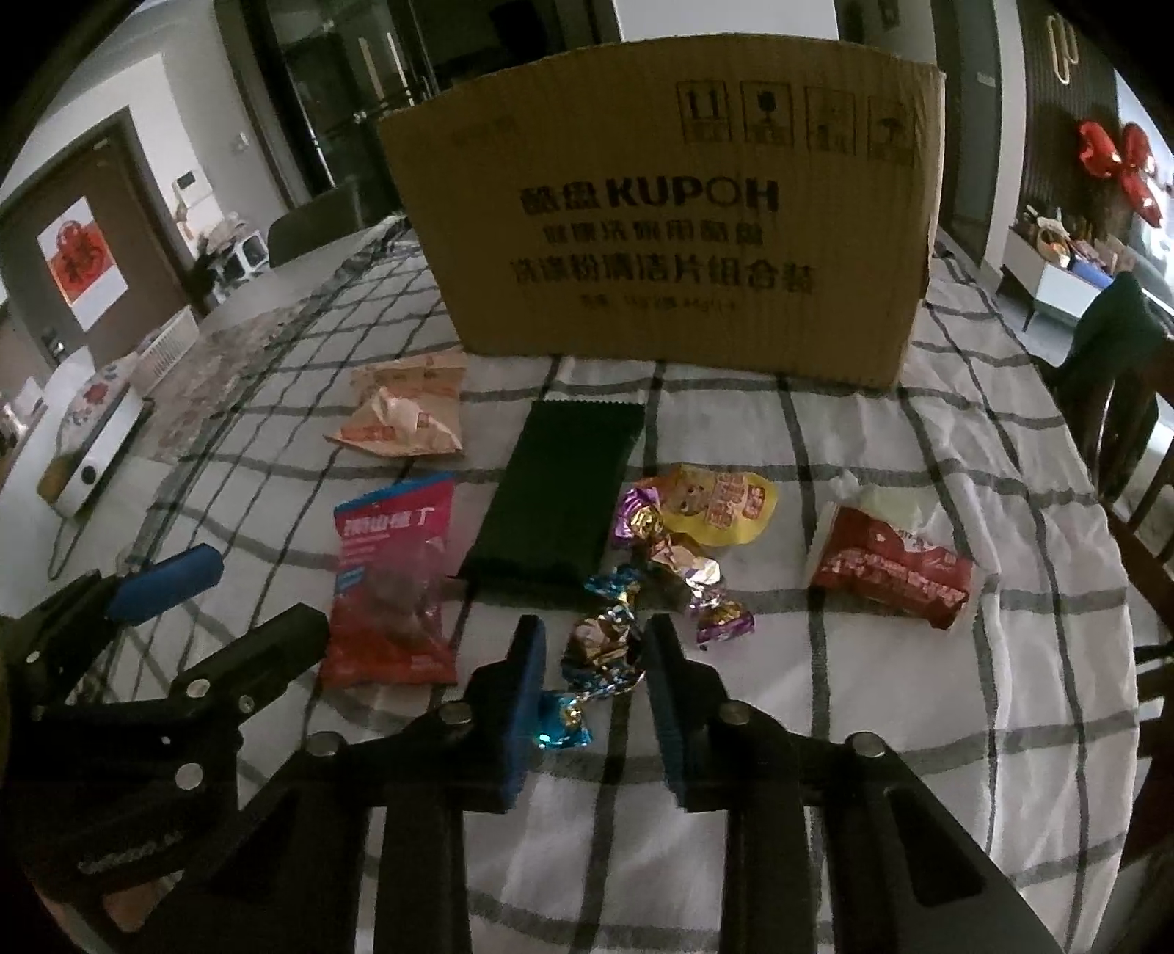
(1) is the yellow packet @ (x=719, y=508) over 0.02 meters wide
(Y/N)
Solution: Y
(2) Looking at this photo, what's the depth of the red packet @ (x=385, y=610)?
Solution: 0.139 meters
